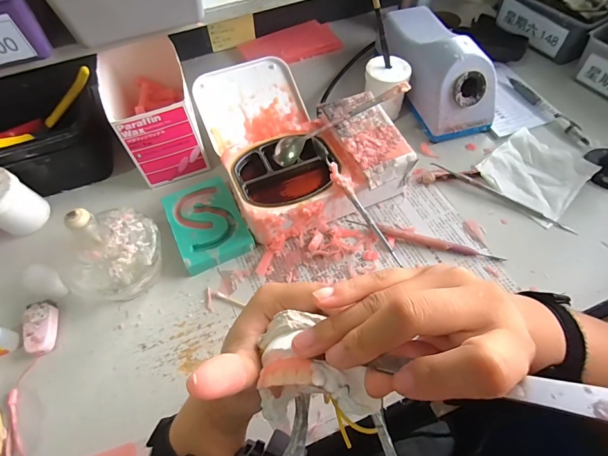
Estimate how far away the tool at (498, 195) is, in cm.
41.2
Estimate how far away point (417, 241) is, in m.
0.385
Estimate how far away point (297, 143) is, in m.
0.398
